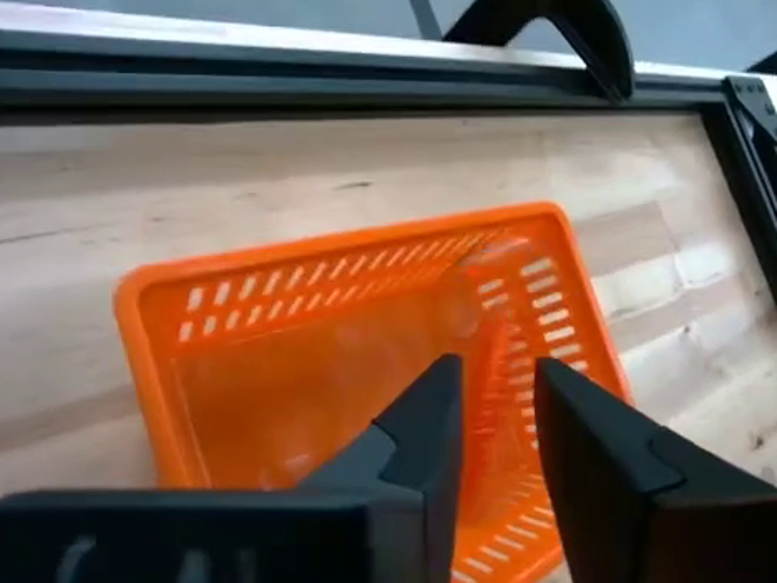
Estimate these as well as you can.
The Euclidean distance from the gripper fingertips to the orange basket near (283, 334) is 11.4 cm.
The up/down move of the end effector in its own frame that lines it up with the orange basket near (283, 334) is 2.6 cm down.
